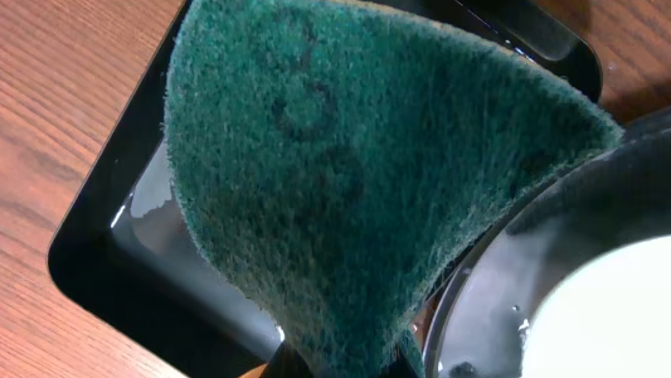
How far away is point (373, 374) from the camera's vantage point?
6.6cm

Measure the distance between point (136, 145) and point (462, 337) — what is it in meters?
0.223

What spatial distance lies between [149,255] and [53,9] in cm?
15.8

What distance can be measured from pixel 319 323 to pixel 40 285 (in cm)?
30.1

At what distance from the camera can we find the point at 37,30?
24.4 centimetres

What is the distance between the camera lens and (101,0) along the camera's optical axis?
23.7 cm

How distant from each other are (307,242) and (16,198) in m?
0.292

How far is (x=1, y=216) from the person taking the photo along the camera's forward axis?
27.4cm

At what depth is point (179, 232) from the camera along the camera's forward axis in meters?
0.265

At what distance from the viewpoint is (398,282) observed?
0.210 ft

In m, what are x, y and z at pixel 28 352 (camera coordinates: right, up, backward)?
(-0.226, -0.120, -0.298)

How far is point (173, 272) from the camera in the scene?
0.272m

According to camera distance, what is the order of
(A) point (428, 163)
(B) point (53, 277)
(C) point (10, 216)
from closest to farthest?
1. (A) point (428, 163)
2. (B) point (53, 277)
3. (C) point (10, 216)

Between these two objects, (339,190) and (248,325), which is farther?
(248,325)

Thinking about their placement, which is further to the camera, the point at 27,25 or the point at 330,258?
the point at 27,25

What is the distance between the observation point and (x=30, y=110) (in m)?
0.256

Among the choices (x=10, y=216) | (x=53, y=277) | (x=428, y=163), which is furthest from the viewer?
(x=10, y=216)

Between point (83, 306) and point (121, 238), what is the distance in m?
0.050

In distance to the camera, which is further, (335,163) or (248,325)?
(248,325)

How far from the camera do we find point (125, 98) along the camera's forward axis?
250 millimetres

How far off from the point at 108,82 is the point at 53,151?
0.199 feet

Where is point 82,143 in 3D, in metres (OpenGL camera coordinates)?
(-0.160, 0.029, -0.258)

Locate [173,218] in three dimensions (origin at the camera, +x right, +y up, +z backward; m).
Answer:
(-0.104, -0.019, -0.263)
